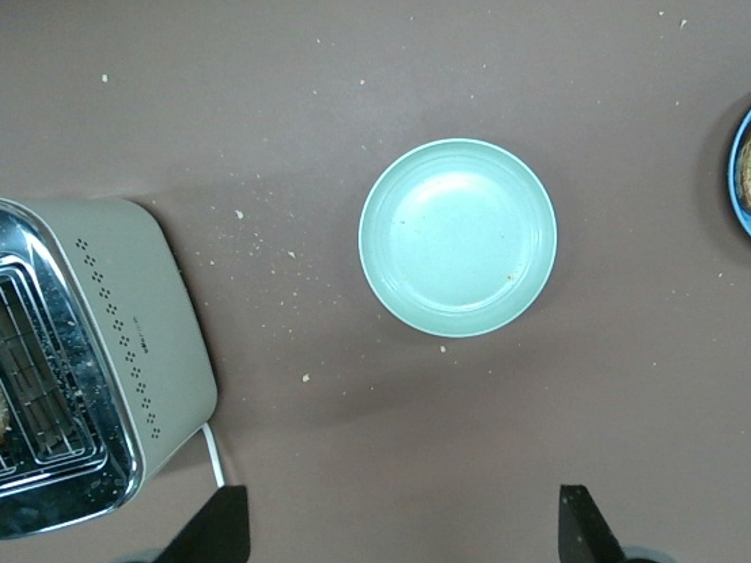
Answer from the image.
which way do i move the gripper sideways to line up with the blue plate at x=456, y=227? Right.
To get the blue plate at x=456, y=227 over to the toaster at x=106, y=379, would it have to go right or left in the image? Left.
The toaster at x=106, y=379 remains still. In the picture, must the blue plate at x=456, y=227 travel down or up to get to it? Down.
